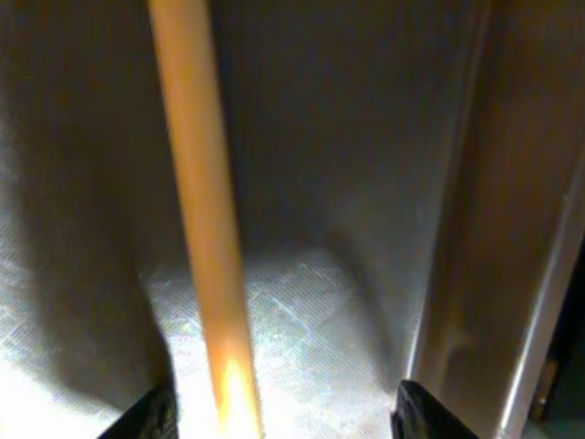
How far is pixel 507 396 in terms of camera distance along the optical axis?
0.09m

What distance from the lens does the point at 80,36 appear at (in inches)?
2.75

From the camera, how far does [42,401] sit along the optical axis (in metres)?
0.09

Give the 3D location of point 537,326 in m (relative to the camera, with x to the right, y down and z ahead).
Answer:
(0.039, 0.017, 0.083)

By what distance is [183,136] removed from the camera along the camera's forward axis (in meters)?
0.08

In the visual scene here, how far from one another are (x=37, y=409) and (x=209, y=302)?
0.125 ft

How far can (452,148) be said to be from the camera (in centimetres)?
8.5

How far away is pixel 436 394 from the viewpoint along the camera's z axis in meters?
0.10

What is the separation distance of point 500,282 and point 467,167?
0.065 feet

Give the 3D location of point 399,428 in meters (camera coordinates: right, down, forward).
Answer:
(0.019, 0.037, 0.091)

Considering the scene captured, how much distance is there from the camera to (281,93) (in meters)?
0.08

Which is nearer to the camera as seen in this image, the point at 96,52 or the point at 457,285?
the point at 96,52

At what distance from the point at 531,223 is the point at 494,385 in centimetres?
2.9

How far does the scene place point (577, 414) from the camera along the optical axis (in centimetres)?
10.1

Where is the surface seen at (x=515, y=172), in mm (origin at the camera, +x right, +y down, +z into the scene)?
(34, -7, 82)

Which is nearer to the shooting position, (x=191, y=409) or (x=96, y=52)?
(x=96, y=52)

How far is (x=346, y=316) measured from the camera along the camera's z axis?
9.4 centimetres

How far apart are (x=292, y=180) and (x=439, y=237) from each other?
2.8cm

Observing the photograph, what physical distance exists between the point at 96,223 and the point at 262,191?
0.086 feet
